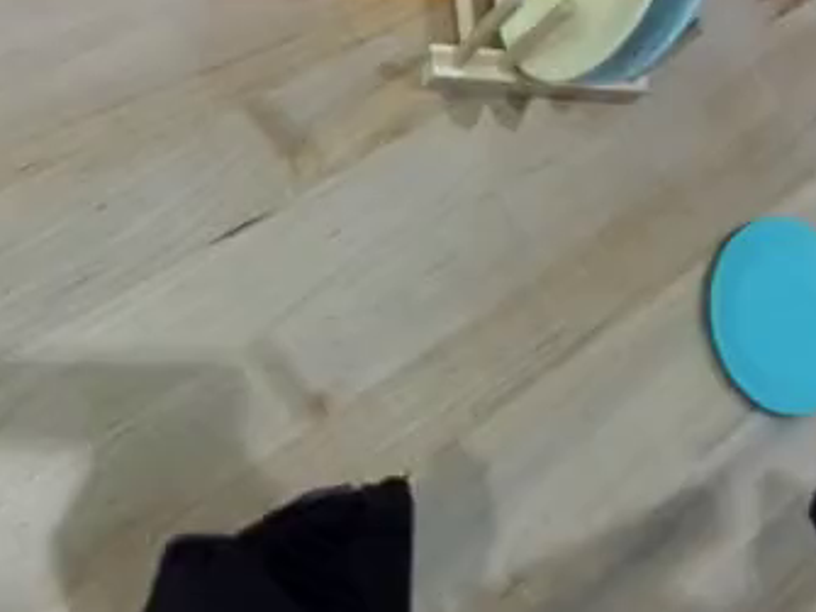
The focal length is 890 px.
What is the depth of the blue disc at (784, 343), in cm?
51.6
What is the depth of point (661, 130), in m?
0.49
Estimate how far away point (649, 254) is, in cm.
48.0
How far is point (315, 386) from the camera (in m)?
0.40
